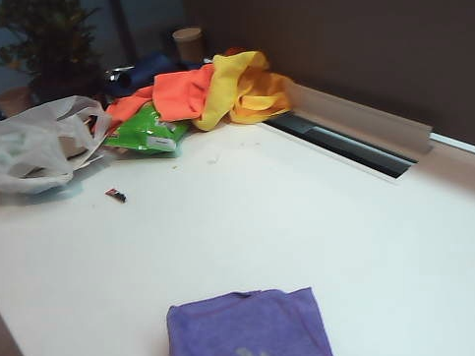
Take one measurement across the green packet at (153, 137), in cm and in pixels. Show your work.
Physical size ≈ 11.0 cm
Endpoints: (126, 122), (174, 149)
Size in pixels = √((174 − 126)² + (149 − 122)²) = 55 px
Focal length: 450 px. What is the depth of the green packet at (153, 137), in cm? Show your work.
Distance from the camera = focal length × physical size / size in pixels = 450 × 11.0 / 55 = 90.0 cm
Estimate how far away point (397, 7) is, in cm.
72.4
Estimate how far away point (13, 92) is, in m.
1.031
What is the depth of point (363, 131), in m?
0.881
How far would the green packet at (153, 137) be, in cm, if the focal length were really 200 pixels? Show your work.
Distance from the camera = focal length × physical size / size in pixels = 200 × 11.0 / 55 = 40.0 cm
